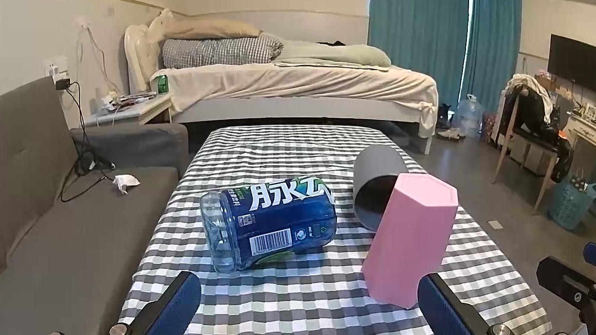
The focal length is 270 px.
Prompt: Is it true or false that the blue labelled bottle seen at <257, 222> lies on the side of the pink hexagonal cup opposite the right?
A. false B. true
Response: B.

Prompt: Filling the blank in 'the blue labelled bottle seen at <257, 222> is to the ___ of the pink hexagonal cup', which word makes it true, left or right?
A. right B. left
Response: B.

